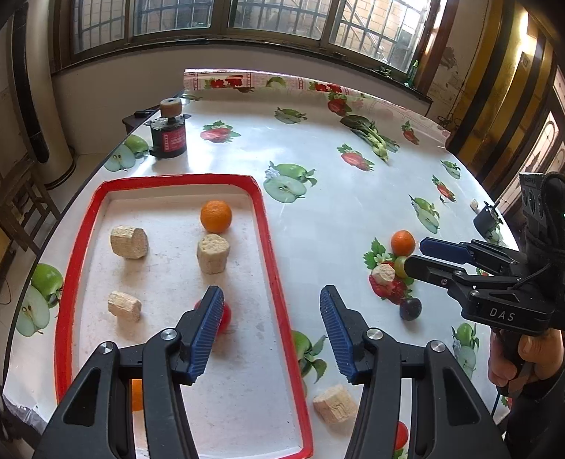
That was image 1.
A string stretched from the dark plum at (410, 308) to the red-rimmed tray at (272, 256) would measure 162 mm.
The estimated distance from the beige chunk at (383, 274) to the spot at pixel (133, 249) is 264 mm.
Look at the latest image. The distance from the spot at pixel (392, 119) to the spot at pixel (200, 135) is 574 mm.
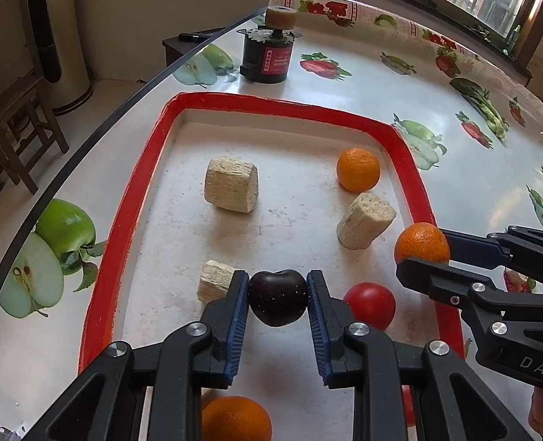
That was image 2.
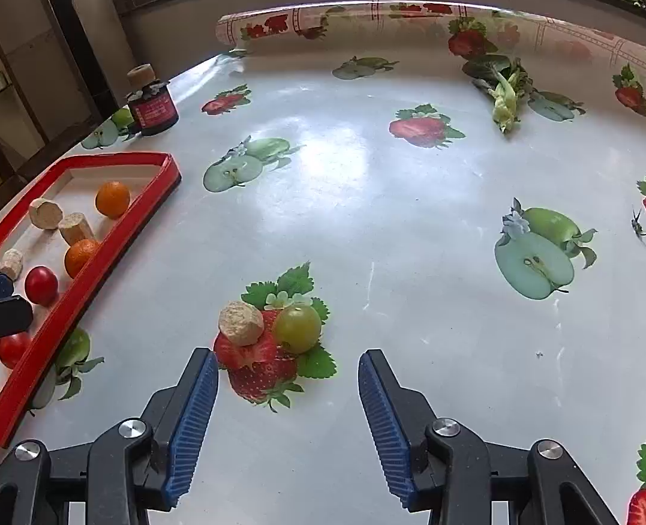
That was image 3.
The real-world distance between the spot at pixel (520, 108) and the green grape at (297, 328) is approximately 361 mm.
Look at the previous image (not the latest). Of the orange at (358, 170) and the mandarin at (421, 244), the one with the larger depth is the orange.
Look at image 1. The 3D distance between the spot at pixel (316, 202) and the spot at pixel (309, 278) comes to 118 mm.
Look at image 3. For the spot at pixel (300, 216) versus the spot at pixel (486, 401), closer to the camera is the spot at pixel (486, 401).
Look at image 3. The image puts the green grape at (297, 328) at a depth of 191 mm.
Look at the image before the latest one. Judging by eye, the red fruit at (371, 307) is 131 mm from the camera.
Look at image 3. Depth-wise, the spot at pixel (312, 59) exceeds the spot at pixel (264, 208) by 234 mm.
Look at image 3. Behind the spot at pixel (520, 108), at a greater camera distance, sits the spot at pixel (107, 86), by 1205 mm.
